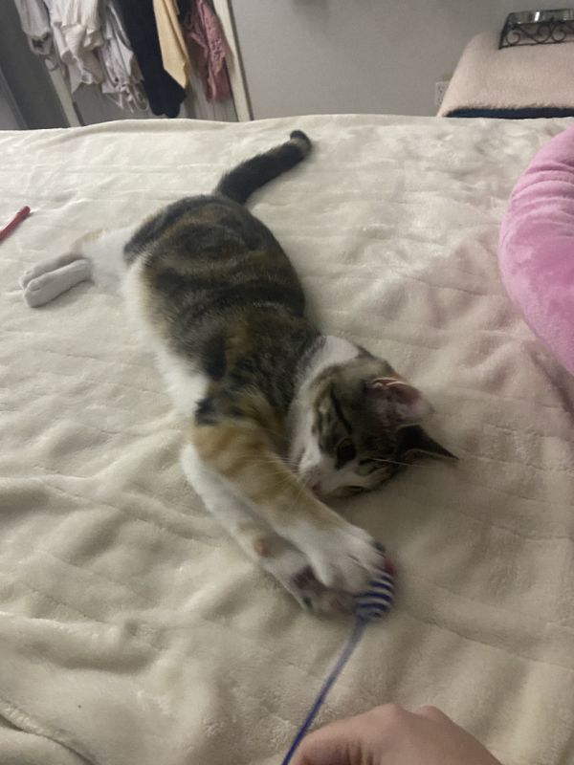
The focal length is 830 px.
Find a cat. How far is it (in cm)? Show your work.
Location: (266, 386)
Opposite edges: (182, 199), (358, 589)
Size in the image = √((358 - 182)² + (589 - 199)²) = 428 px
Actual size ≈ 38.0 cm
Depth = focal length × actual size / size in the image = 830 × 38.0 / 428 = 73.7 cm
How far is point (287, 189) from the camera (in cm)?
101.1
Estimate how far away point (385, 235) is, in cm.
89.8
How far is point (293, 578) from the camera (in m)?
0.610
